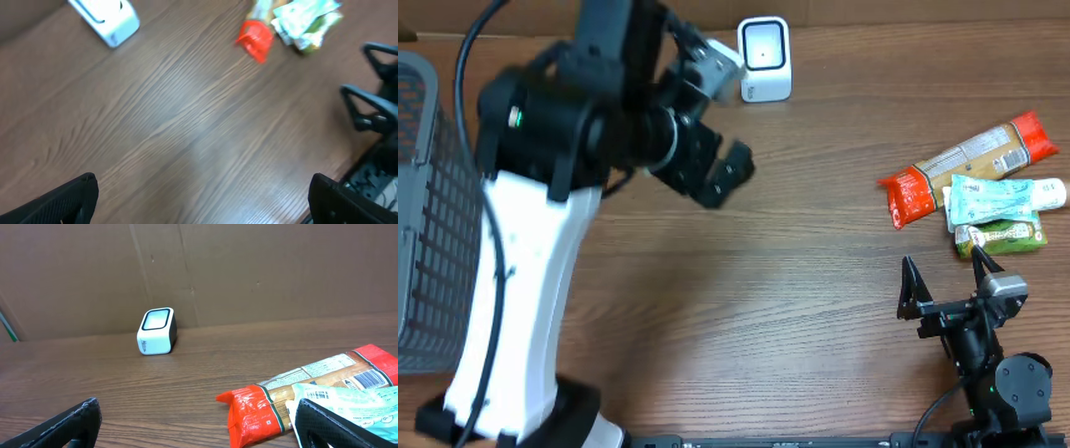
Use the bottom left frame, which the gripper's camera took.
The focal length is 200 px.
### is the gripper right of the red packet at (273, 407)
nope

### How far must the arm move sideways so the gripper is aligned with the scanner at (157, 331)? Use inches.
The lateral offset of the scanner at (157, 331) from the gripper fingertips is 4 inches to the left.

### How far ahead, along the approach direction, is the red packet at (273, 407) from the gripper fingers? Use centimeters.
Moving straight along its axis, the tool tip reaches the level of the red packet at (273, 407) after 14 centimeters.

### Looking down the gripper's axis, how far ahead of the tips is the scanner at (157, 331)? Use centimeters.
Projected onto the approach axis, the distance from the fingertips to the scanner at (157, 331) comes to 40 centimeters.

